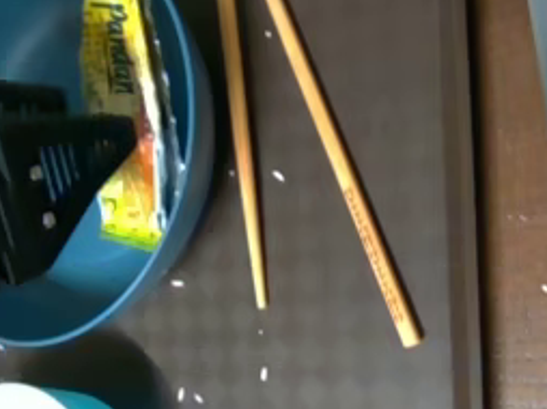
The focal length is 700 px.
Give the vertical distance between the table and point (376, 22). It's 0.00 m up.
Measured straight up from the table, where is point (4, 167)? It's 0.10 m up.
